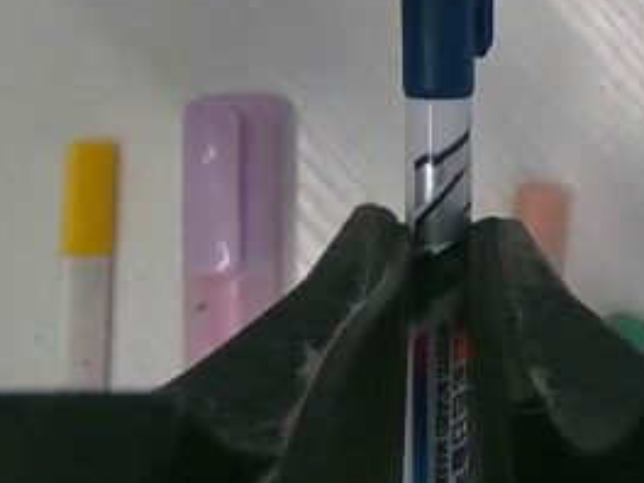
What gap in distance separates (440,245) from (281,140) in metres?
0.114

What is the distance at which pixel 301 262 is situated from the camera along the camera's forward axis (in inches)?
9.85

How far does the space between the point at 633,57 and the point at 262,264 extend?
10.4cm

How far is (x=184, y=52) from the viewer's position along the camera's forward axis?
258 mm

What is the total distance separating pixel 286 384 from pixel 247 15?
18.3 centimetres

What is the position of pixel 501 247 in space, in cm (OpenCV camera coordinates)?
(2.3, 0.1, 12.2)

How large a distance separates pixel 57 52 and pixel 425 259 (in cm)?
16.5

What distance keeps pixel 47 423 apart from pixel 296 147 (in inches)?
8.47

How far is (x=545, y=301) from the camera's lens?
0.102 m

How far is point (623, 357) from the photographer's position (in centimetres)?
8.7

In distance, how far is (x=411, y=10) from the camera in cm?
13.8

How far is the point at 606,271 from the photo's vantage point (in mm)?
223

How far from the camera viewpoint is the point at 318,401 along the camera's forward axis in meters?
0.078

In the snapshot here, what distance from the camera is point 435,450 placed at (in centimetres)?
14.5

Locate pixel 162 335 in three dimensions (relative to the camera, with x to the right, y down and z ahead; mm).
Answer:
(-41, 24, 265)

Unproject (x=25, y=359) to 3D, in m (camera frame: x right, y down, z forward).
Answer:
(-0.079, 0.031, 0.280)

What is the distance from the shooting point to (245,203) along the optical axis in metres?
0.240
